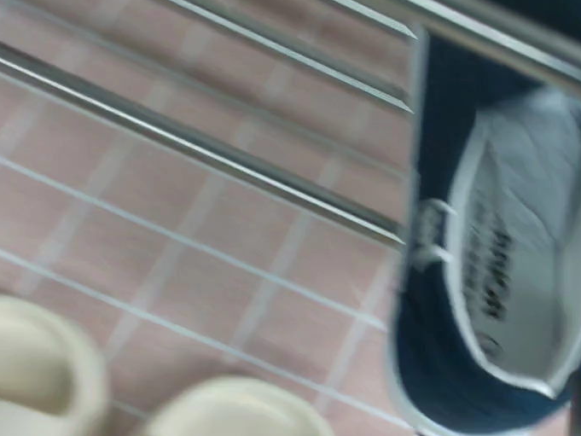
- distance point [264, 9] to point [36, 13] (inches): 4.6
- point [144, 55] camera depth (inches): 16.6
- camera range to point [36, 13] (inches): 16.8
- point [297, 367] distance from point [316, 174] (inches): 4.0
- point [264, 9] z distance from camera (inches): 17.2
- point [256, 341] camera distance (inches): 14.2
